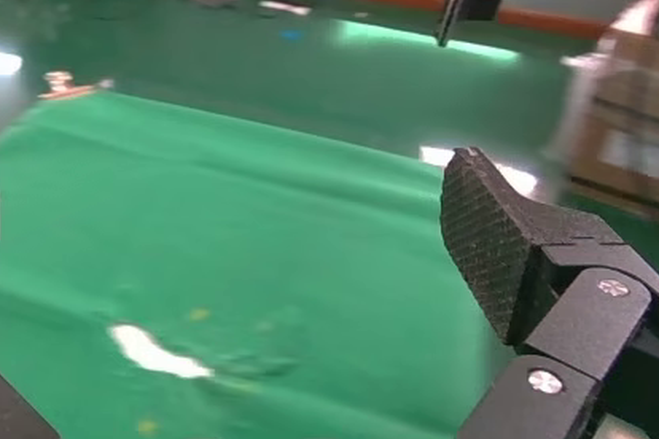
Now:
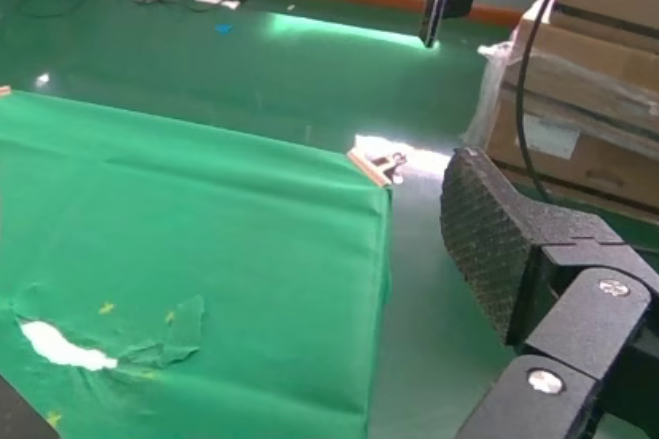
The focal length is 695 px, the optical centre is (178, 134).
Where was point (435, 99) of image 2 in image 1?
[515, 112]
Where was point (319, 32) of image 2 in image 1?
[390, 40]
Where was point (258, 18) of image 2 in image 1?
[327, 25]
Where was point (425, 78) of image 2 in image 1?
[504, 89]
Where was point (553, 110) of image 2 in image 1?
[648, 127]
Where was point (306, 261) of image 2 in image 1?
[403, 275]
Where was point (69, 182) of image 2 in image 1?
[154, 183]
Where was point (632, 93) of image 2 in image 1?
out of view
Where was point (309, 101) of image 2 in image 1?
[379, 110]
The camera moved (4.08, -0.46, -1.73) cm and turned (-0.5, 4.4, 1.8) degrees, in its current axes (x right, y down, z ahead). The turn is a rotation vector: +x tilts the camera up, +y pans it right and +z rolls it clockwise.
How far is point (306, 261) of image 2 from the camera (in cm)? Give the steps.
Same point in image 1: (403, 275)
Lens distortion: small
With the camera's turn undone = (403, 275) rotated by (0.5, -4.4, -1.8) degrees = (349, 260)
Shift in x = 349 − 306 = 43 px
Pixels from centre = 349 − 178 = 171 px
Depth = (focal length × move right − pixels from centre × move ahead) ÷ shift = (695 × 4.08 − 171 × (-1.73)) ÷ 43 = (2835.6 − (-295.83)) ÷ 43 = 3131.43 ÷ 43 = 72.8 cm
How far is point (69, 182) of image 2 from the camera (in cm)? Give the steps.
Same point in image 1: (154, 183)
Lens distortion: small
With the camera's turn undone = (154, 183) rotated by (0.5, -4.4, -1.8) degrees = (102, 179)
Shift in x = 102 − 69 = 33 px
Pixels from centre = 102 − 178 = -76 px
Depth = (focal length × move right − pixels from centre × move ahead) ÷ shift = (695 × 4.08 − (-76) × (-1.73)) ÷ 33 = (2835.6 − 131.48) ÷ 33 = 2704.12 ÷ 33 = 81.9 cm
